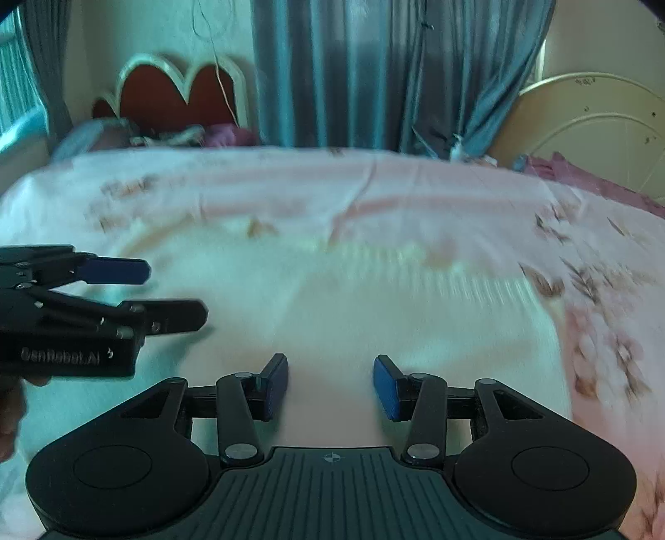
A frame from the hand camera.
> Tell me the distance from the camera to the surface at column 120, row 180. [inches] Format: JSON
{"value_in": 15.6}
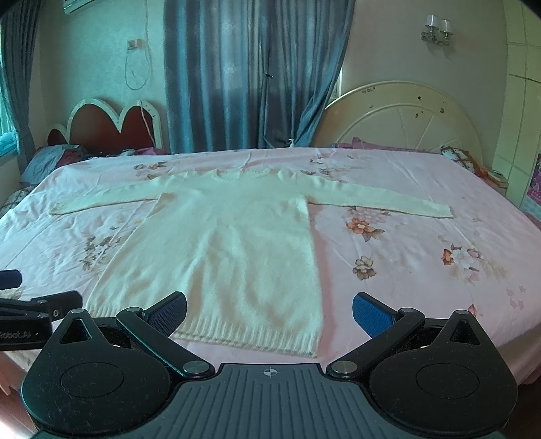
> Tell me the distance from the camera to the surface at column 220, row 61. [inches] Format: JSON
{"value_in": 61.3}
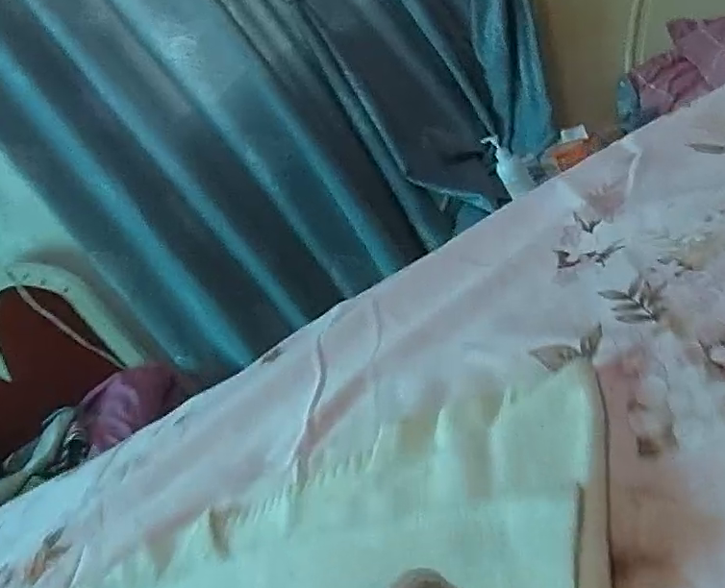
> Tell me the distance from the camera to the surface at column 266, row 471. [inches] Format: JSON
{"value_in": 20.5}
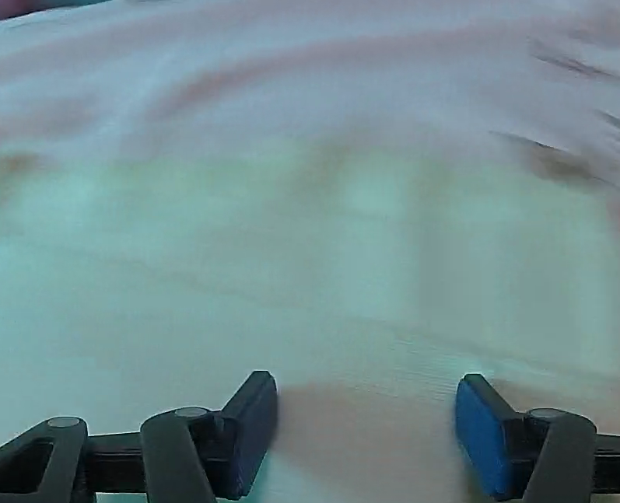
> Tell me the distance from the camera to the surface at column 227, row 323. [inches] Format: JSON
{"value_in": 7.5}
